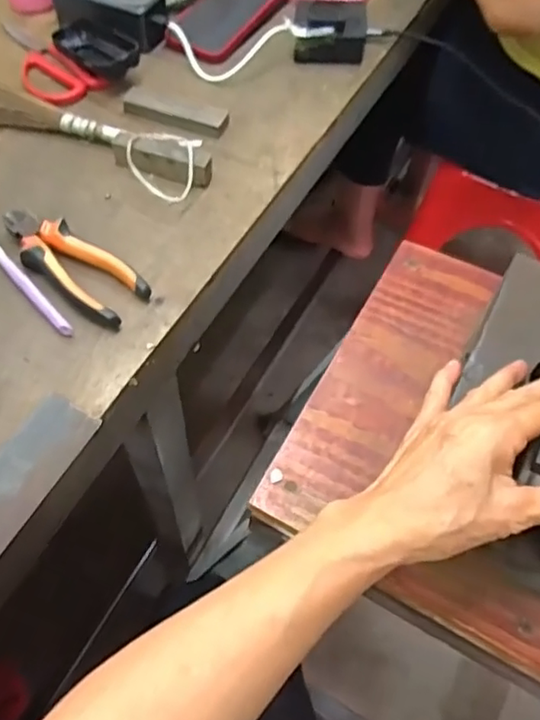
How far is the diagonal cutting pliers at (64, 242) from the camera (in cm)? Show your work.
Opposite edges: (5, 227), (119, 316)
Physical size parallel to the image plane ≈ 12.3 cm
Apparent size = √((119 - 5)² + (316 - 227)²) = 145 px
Focal length ≈ 600 px
Depth = focal length × physical size / apparent size = 600 × 12.3 / 145 = 50.9 cm
